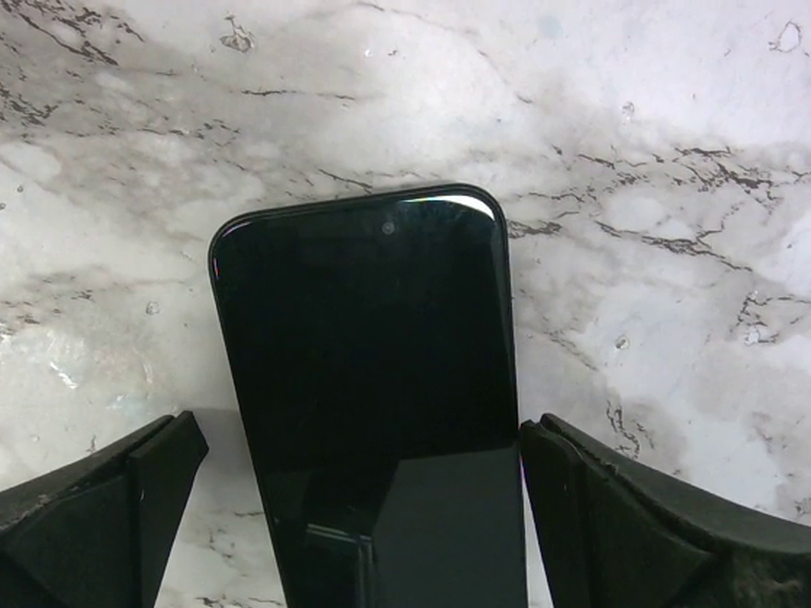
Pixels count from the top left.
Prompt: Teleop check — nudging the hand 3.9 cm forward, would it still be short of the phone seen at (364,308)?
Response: No

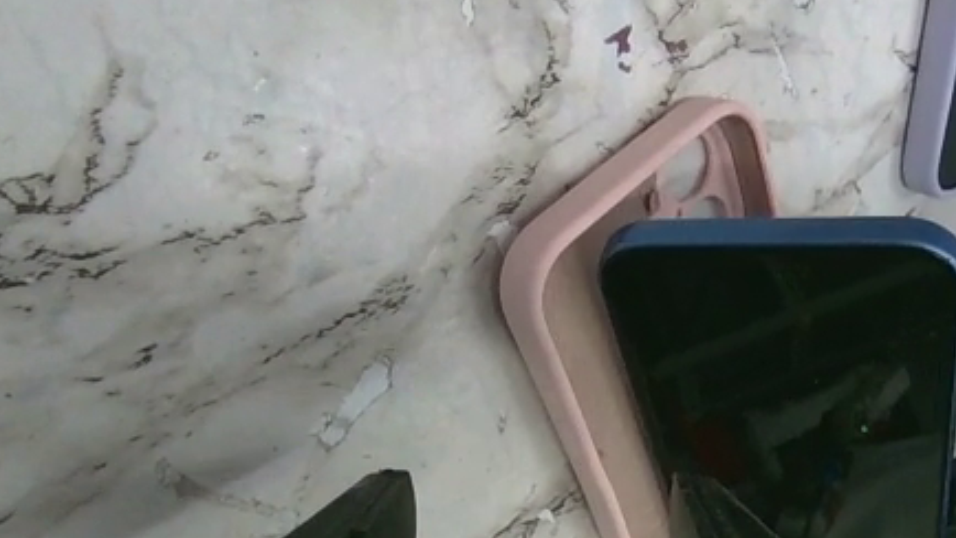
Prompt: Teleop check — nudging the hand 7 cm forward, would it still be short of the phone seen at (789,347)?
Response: No

